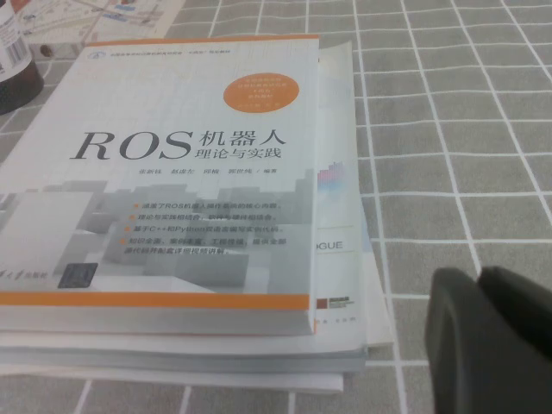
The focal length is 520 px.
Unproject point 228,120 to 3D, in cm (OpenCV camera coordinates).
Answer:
(-2.6, -5.9, 32.9)

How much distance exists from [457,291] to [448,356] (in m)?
0.013

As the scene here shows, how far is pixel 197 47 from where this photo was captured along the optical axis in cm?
40.7

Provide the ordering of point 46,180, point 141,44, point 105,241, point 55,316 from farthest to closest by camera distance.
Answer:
point 141,44, point 46,180, point 105,241, point 55,316

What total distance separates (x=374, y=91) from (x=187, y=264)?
0.800 feet

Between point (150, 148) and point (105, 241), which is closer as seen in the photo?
point (105, 241)

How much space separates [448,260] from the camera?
0.284 m

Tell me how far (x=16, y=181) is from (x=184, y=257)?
0.406 ft

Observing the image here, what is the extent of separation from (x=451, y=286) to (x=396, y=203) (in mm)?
221

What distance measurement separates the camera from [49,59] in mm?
506

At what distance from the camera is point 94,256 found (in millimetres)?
252

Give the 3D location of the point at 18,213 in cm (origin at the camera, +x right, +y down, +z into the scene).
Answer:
(-13.3, 0.0, 28.0)

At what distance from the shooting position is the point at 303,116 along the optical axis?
32.8 centimetres

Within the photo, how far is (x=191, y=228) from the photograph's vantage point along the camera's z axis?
260 millimetres

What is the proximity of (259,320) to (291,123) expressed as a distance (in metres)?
0.141

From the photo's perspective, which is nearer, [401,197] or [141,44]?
[401,197]

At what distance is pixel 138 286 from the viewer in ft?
0.776

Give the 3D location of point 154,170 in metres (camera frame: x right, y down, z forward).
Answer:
(-0.065, -0.024, 0.298)

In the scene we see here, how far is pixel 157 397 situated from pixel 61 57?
1.255ft

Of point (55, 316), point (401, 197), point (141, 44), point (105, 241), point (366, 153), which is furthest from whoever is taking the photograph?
point (141, 44)

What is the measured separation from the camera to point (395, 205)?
319 millimetres

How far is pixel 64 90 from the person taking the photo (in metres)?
0.374
